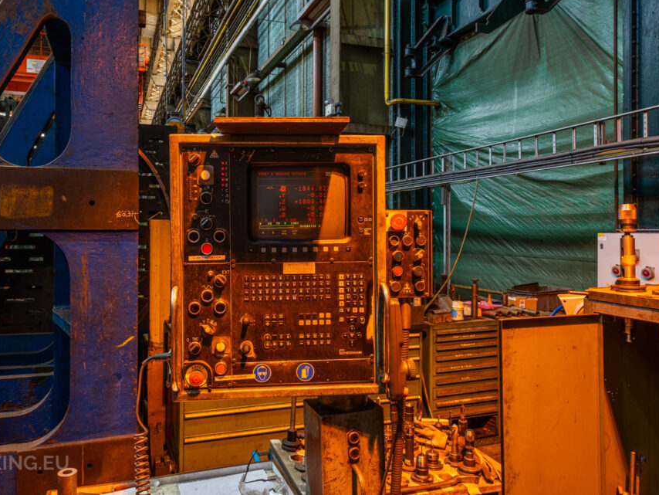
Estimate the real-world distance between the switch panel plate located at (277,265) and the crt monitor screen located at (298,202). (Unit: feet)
0.6 ft
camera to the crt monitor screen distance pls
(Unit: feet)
4.6 ft
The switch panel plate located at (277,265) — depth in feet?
4.5 ft
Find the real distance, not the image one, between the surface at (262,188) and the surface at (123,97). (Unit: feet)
2.2 ft
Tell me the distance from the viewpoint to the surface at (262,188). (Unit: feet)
4.6 ft
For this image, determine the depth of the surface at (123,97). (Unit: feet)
5.7 ft
